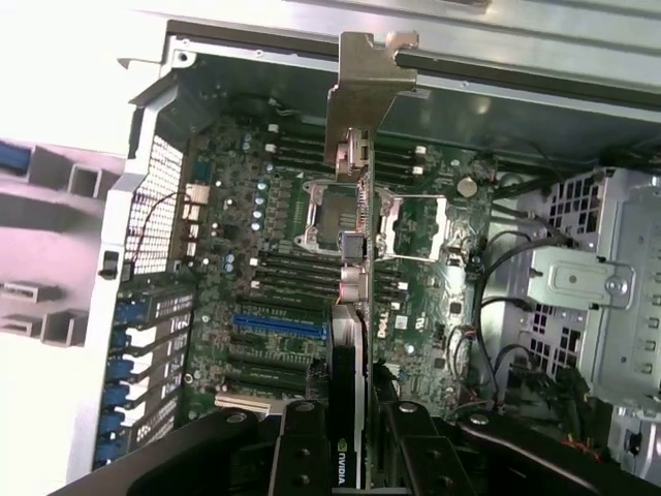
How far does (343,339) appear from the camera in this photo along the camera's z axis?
140 millimetres

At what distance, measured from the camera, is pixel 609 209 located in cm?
33.6

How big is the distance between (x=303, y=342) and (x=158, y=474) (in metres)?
0.34

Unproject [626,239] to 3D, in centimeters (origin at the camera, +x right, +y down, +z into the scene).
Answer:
(24.7, -1.1, 33.5)

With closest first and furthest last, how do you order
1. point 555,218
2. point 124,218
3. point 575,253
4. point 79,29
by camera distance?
point 124,218 < point 575,253 < point 555,218 < point 79,29

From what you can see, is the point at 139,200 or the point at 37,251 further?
the point at 37,251

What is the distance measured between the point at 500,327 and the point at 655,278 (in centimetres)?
14.1

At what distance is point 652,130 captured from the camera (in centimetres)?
29.0

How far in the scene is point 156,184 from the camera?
32.2 centimetres

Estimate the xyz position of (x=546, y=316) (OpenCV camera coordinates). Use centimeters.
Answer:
(21.4, 6.3, 39.8)

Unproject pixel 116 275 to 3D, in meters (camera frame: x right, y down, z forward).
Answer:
(-0.142, 0.015, 0.268)

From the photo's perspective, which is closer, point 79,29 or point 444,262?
point 444,262

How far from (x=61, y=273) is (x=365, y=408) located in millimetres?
426

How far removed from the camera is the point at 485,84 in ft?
0.88

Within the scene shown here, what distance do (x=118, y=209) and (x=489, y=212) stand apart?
33.8cm

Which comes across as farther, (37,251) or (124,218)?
(37,251)

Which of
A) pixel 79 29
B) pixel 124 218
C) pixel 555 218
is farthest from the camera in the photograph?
pixel 79 29

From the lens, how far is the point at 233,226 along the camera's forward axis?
41.5 cm

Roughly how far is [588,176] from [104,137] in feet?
1.60

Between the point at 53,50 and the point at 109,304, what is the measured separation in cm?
34.9

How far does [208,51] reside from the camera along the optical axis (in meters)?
0.27

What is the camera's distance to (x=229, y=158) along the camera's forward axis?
0.42 meters

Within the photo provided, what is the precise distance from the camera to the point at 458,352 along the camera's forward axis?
1.355 feet
